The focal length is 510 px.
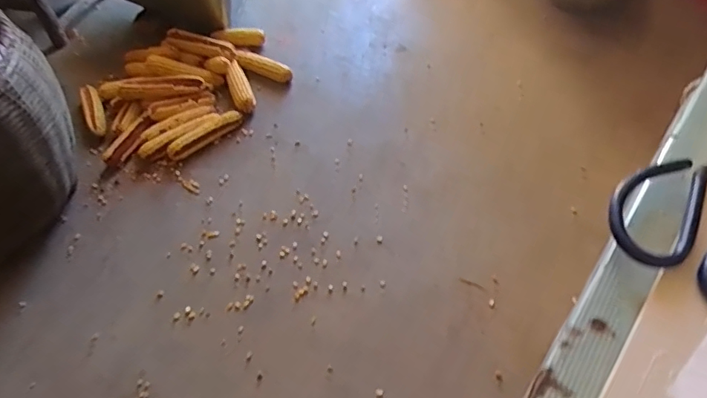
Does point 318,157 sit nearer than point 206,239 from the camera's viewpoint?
No

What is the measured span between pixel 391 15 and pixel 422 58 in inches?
8.59

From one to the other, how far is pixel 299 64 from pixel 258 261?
1.961 feet

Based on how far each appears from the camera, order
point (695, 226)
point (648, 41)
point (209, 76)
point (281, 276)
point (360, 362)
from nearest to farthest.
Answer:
point (695, 226), point (360, 362), point (281, 276), point (209, 76), point (648, 41)

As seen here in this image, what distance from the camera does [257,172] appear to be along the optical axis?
1173 mm

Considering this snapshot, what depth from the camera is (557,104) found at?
4.220 feet

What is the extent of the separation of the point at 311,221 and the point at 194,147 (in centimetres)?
33.9

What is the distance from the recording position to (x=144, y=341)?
97.1 cm

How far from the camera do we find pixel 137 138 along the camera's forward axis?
3.962 ft

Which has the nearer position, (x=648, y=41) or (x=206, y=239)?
(x=206, y=239)

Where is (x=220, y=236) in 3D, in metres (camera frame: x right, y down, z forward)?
(-0.283, 0.080, 1.089)

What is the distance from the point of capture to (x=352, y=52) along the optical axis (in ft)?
4.702

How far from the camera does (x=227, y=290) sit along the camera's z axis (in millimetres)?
1020

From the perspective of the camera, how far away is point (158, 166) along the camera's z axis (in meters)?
1.176

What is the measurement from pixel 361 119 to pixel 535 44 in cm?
58.8

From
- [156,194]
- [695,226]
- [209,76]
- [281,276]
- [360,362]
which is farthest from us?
[209,76]

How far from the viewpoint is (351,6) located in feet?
5.116

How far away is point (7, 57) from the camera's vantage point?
793 millimetres

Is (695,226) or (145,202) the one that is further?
(145,202)

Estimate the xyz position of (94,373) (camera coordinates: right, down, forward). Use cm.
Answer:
(-48.2, 32.4, 94.9)

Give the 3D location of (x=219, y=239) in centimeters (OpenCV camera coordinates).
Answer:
(-28.5, 8.6, 108.6)

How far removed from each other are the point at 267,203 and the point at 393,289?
34.1 cm

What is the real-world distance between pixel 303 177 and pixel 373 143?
0.648ft
